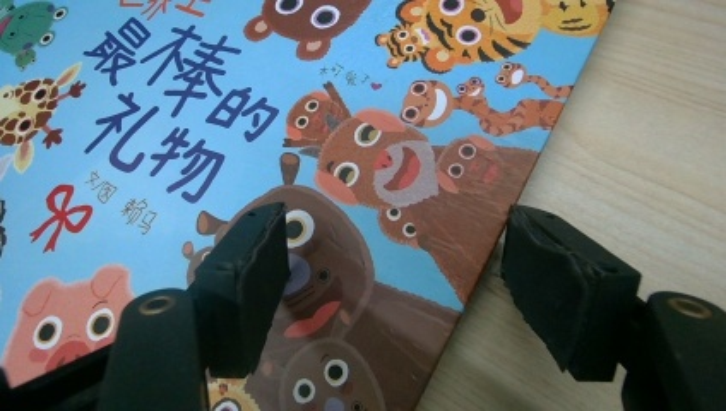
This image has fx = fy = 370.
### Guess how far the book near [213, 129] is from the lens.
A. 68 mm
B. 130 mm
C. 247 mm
B. 130 mm

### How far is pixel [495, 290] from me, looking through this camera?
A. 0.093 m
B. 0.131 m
A. 0.093 m

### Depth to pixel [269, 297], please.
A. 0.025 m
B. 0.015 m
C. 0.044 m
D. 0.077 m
D. 0.077 m

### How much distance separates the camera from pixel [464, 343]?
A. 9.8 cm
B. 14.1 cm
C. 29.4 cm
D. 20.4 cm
A. 9.8 cm

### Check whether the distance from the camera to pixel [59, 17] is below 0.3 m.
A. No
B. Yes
B. Yes

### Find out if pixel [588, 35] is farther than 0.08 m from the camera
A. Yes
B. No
A. Yes

